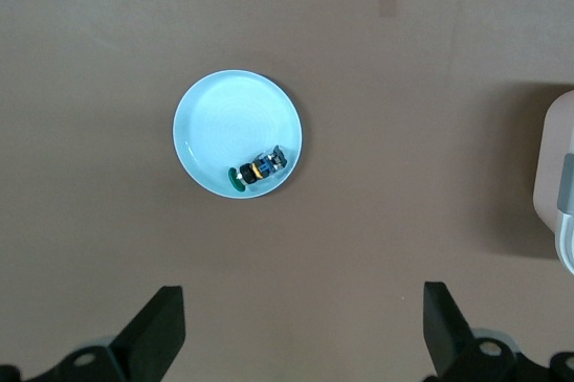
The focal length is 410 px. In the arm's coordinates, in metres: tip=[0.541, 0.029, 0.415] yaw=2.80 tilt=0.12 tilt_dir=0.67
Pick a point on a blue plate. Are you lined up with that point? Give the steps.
Blue plate: pixel (235, 115)
Spot straight below the gripper: (344, 126)
Offset right in the image ~ -0.156 m
Offset up in the image ~ 0.017 m
Image right, in the arm's axes = (cos(yaw), sin(yaw)) = (cos(2.80), sin(2.80)) = (-0.942, 0.335)
Image up, in the arm's axes = (-sin(yaw), cos(yaw)) = (-0.335, -0.942)
Move = offset right * image right + offset up * image up = -0.156 * (-0.942, 0.335) + 0.017 * (-0.335, -0.942) = (0.141, -0.068) m
Target = tip + move = (0.541, 0.029) + (0.141, -0.068) = (0.682, -0.039) m
Distance to move = sqrt(0.141**2 + (-0.068)**2) = 0.157 m
Lined up (within 0.02 m)? 0.157 >= 0.02, so no
